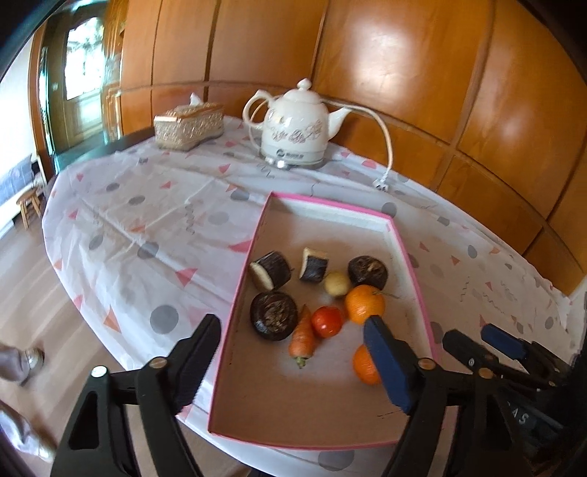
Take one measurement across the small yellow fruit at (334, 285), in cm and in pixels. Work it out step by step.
Actual span ≈ 2.8 cm
Opposite edges: (327, 293), (346, 274)
Span in pixels = √((346 − 327)² + (293 − 274)²) = 27 px
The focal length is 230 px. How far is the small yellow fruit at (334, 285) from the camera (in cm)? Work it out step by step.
Distance from the camera = focal length × actual span / span in pixels = 230 × 2.8 / 27 = 23.9 cm
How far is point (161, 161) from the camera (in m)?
0.41
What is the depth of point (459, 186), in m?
0.43
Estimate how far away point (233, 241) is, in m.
0.28
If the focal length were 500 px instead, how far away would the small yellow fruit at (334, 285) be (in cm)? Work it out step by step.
Distance from the camera = focal length × actual span / span in pixels = 500 × 2.8 / 27 = 51.9 cm
